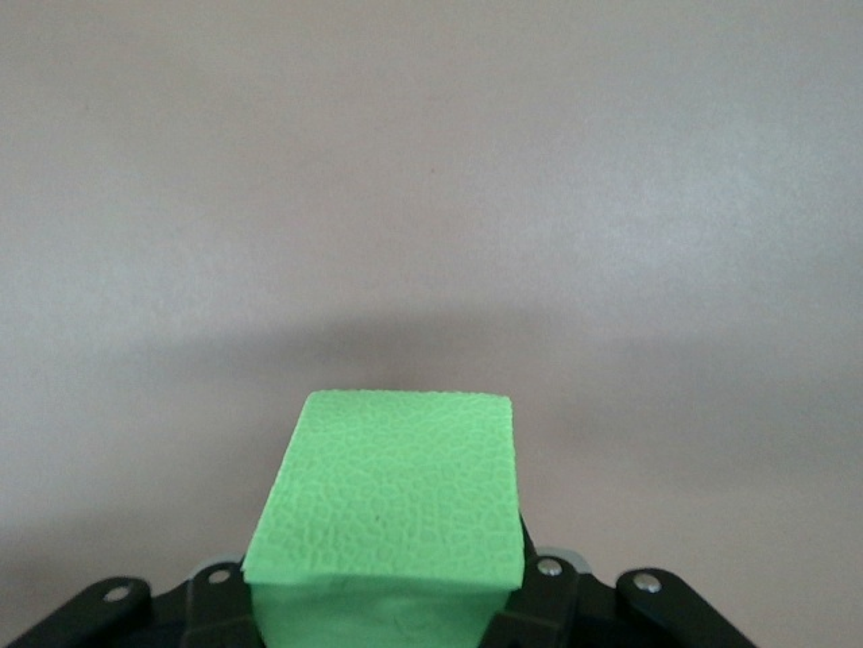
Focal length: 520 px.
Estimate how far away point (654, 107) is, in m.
0.274
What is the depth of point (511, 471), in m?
0.124
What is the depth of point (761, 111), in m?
0.268
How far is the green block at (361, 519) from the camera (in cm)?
11.3
